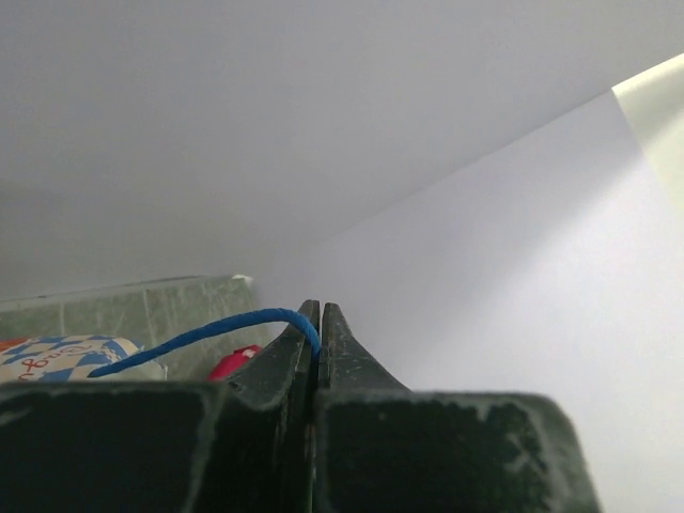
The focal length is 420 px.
| range to the point at (671,322) | 806 mm. |
| viewer distance to the point at (556,123) | 844 mm. |
| range to the point at (650,133) | 807 mm. |
| true distance the point at (275,76) to the point at (671,322) | 889 mm. |
| distance from camera to the point at (66,326) | 543 mm. |
| nearest to cam (the point at (296,198)|the point at (500,248)) | The point at (296,198). |
